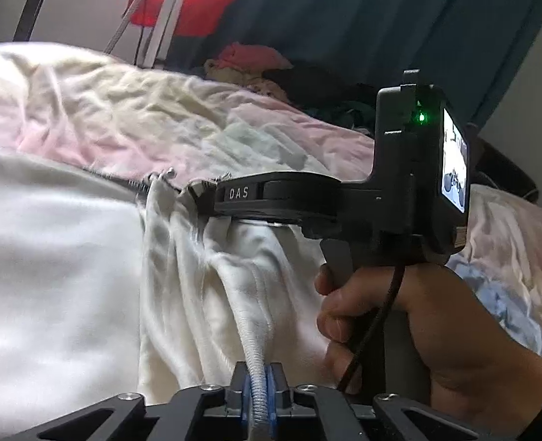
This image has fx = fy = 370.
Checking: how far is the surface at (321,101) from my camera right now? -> Depth: 1.375 m.
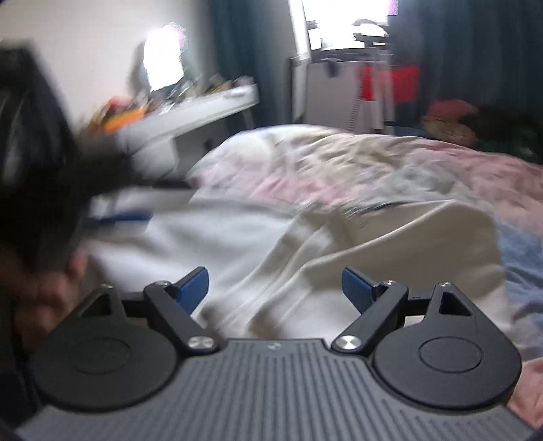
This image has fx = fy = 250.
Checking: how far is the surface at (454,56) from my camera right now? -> Depth: 0.993 m.
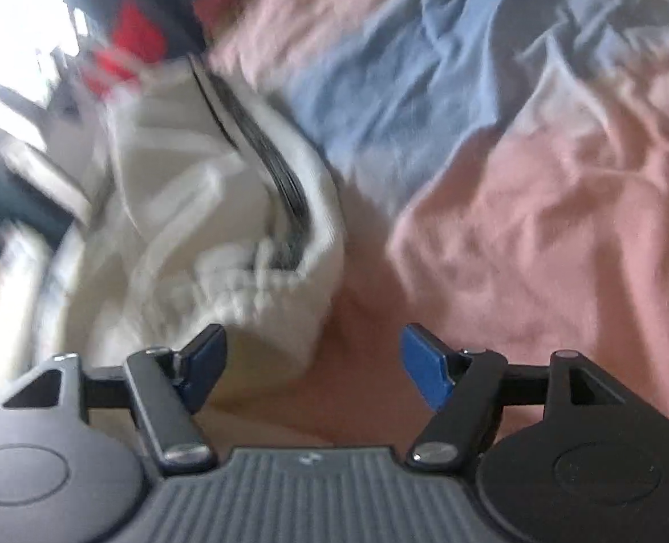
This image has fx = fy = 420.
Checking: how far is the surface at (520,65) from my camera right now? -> Depth: 0.211 m.
